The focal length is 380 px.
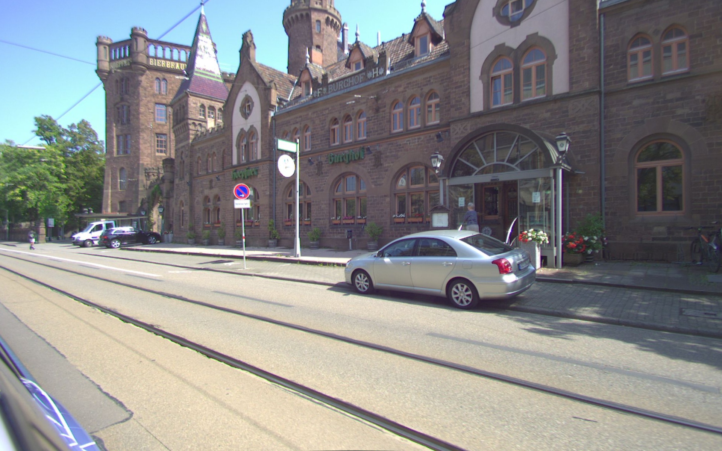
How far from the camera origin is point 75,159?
214 ft

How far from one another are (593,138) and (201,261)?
17.4m

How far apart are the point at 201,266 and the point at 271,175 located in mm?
7819

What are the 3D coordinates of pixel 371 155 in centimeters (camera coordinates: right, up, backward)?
(78, 325, -1807)

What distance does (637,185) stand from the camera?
11637mm

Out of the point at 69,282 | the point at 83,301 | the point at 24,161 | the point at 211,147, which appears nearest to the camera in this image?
the point at 83,301

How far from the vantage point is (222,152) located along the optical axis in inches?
1068

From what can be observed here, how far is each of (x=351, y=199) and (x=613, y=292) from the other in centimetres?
1298

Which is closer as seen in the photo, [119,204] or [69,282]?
[69,282]

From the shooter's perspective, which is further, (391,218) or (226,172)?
(226,172)

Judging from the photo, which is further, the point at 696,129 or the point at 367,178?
the point at 367,178

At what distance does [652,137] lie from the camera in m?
11.3

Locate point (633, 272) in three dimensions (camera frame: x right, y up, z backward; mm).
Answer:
(6959, -1171, -9381)

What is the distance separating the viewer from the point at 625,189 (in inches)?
458

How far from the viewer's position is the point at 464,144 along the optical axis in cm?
1256

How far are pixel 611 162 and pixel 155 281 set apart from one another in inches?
579

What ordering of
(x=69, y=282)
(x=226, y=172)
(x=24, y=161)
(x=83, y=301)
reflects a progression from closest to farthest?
(x=83, y=301), (x=69, y=282), (x=226, y=172), (x=24, y=161)

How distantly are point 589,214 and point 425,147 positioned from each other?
7.08 metres

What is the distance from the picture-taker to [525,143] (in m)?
13.2

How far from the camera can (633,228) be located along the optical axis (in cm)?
1148

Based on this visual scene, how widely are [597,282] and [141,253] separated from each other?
27.1 metres

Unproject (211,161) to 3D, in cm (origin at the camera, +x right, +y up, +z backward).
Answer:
(-1084, 463, -2818)

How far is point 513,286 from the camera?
6.87 m
